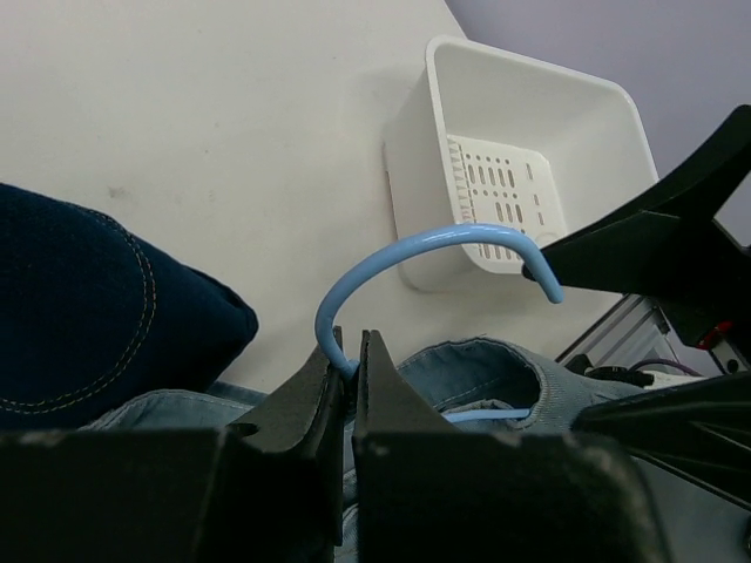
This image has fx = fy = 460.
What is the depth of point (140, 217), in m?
0.482
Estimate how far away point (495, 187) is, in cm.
69.3
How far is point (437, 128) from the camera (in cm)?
47.2
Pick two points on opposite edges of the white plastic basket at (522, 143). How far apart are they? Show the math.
Physical size ≈ 36.3 cm
Edges: (385, 135), (649, 150)
Size in the image = √((649 - 385)² + (150 - 135)²) = 264 px
